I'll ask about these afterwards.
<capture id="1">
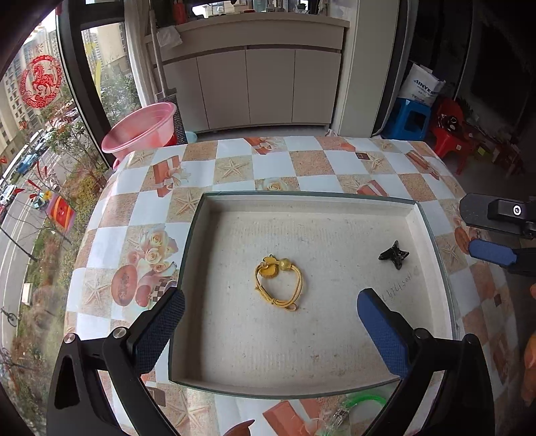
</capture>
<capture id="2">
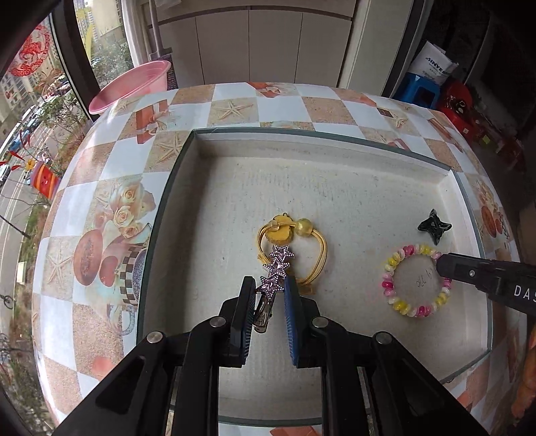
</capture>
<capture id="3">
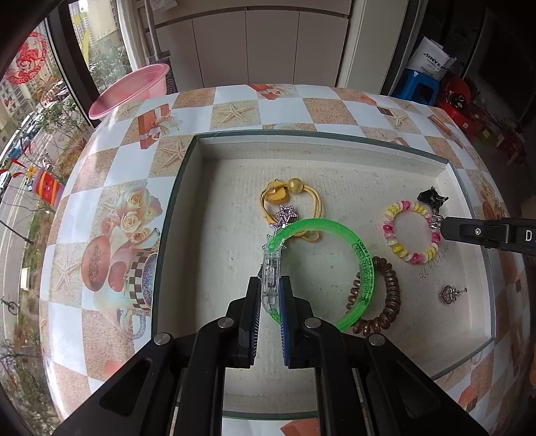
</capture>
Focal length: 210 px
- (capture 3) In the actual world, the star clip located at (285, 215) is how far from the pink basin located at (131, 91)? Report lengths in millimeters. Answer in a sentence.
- It's about 1070 mm.
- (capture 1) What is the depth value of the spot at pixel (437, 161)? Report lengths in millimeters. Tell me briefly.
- Estimated at 355 mm.
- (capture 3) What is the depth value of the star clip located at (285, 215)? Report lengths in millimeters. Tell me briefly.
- 158 mm.
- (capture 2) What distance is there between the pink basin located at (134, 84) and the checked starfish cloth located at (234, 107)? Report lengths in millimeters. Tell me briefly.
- Roughly 906 mm in a straight line.
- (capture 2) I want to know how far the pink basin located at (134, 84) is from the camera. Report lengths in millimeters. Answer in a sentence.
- It's 643 mm away.
